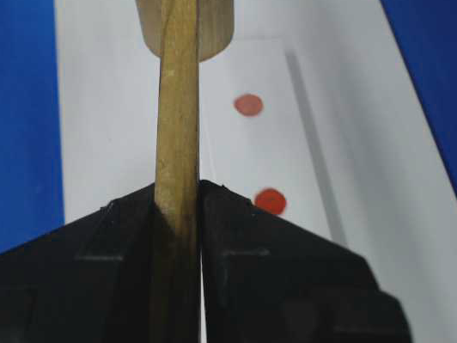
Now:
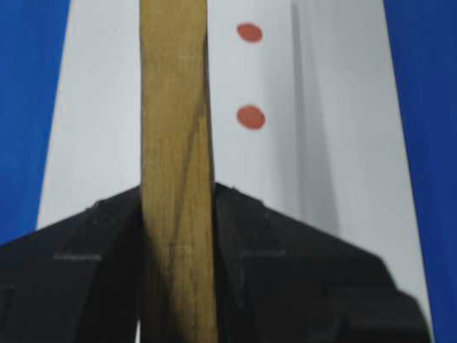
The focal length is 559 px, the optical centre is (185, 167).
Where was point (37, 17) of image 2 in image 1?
[28, 144]
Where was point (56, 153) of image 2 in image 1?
hidden
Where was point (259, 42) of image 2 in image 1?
[258, 112]
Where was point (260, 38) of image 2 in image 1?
[258, 107]
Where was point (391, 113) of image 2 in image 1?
[422, 147]
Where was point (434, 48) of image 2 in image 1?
[454, 58]
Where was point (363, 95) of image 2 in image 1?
[387, 135]
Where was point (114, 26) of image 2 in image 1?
[107, 131]
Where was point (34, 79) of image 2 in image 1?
[37, 211]
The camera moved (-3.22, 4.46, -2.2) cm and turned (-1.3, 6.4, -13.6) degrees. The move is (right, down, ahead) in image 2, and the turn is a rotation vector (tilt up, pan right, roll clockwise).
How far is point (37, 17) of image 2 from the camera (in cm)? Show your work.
In image 1: (28, 144)
Lens distortion: small
With the camera's turn undone = (28, 144) rotated by (1.3, -6.4, 13.6) degrees = (-30, 85)
Disparity in y = 85 − 17 = 68 px
Pixels from centre = 85 − 167 = -82 px
Depth = (focal length × move down − pixels from centre × move ahead) ÷ disparity = (559 × 4.46 − (-82) × (-2.2)) ÷ 68 = (2493.14 − 180.4) ÷ 68 = 2312.74 ÷ 68 = 34.0 cm
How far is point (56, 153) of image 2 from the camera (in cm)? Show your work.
In image 1: hidden, so can't triangulate
Depth by eye ≈ 31.0 cm
